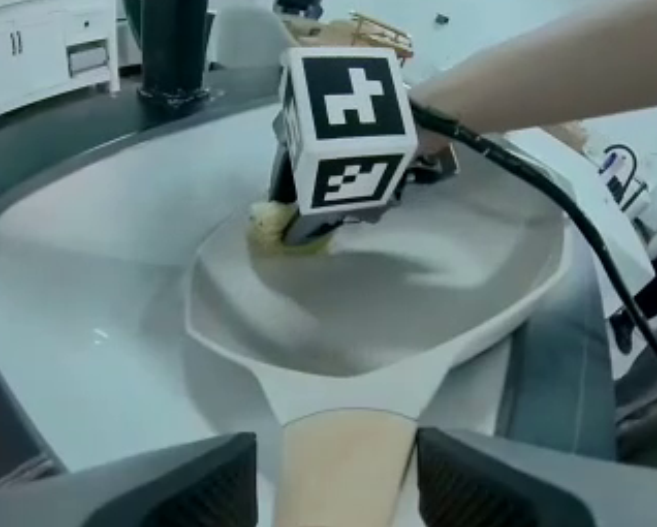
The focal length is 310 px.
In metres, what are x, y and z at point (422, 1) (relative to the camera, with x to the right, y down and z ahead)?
(1.255, -3.526, 3.390)

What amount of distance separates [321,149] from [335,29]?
2.998 metres

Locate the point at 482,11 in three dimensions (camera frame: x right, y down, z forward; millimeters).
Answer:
(1954, -3229, 3126)

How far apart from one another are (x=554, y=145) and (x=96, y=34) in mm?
2946

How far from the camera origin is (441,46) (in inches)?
143.30

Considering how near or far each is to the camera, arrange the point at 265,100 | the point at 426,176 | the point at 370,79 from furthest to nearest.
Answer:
the point at 265,100
the point at 426,176
the point at 370,79

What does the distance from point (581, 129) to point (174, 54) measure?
176.85 inches

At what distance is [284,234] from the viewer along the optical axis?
0.276m

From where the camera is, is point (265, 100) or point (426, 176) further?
point (265, 100)

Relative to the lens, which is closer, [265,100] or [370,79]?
[370,79]

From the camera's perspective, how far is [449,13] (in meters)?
3.342

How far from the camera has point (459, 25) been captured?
3.376 m

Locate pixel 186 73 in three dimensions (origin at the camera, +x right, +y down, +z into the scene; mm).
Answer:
(-131, -179, 252)

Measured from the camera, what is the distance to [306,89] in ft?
0.452

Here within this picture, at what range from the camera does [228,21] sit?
867 mm

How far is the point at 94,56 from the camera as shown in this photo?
1.476 metres

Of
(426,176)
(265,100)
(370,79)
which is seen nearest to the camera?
(370,79)

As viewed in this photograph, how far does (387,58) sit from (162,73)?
221mm

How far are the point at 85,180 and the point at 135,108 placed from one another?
86mm

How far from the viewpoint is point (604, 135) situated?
10.059 feet

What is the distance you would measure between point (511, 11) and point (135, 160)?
476.6cm

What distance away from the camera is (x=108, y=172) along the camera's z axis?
7.70 inches
